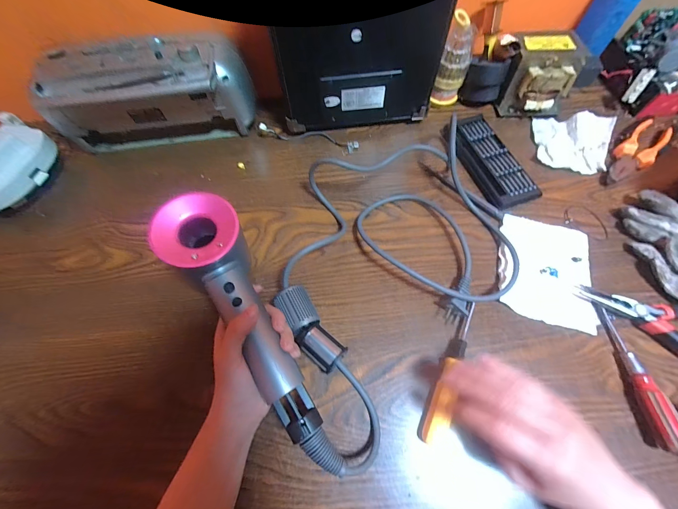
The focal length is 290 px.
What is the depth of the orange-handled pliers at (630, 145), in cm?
40.1
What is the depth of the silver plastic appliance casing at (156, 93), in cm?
38.6
